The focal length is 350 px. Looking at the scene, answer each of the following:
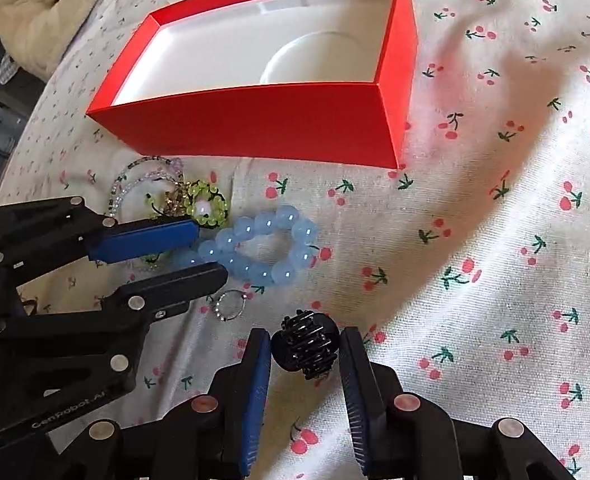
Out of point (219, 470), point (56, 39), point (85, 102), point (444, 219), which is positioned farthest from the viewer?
point (56, 39)

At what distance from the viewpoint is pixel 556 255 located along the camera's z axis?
0.369 feet

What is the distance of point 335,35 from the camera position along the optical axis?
15.0 cm

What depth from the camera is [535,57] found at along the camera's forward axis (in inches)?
5.26

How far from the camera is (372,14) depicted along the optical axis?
0.464ft

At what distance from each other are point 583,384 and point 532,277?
0.166 ft

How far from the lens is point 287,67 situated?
0.155 m

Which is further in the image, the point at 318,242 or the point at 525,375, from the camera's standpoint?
the point at 318,242

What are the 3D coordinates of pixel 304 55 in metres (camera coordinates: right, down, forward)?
(0.004, -0.090, 0.153)

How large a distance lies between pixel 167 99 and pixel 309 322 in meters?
0.117

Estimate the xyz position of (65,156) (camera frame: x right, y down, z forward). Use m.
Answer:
(-0.221, -0.081, 0.273)

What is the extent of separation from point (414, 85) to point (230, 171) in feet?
0.370

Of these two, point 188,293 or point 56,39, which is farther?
point 56,39

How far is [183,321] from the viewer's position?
17.1cm

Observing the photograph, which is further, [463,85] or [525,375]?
[463,85]

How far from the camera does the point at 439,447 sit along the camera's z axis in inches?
2.34

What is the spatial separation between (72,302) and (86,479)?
0.199 meters

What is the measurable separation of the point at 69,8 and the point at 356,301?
0.692 m

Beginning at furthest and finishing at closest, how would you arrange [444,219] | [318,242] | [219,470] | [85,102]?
[85,102]
[318,242]
[444,219]
[219,470]

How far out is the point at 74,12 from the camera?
1.393 feet

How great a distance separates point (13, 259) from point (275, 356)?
12.5 centimetres

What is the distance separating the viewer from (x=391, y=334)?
4.67 inches

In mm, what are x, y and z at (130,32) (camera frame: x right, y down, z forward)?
(-183, -229, 301)
